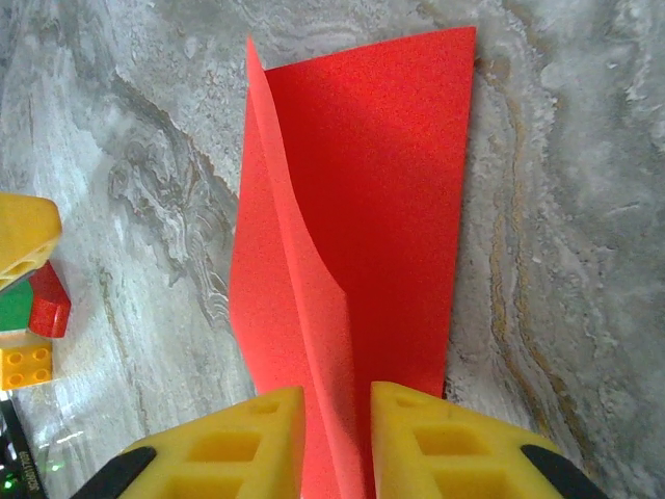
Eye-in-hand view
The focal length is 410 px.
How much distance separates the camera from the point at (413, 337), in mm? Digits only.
113

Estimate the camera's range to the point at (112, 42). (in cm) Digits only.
25.1

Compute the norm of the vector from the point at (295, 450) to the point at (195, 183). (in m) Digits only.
0.143

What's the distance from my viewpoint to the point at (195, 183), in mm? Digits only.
190

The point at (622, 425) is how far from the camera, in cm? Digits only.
8.5

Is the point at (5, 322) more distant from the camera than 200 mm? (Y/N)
Y

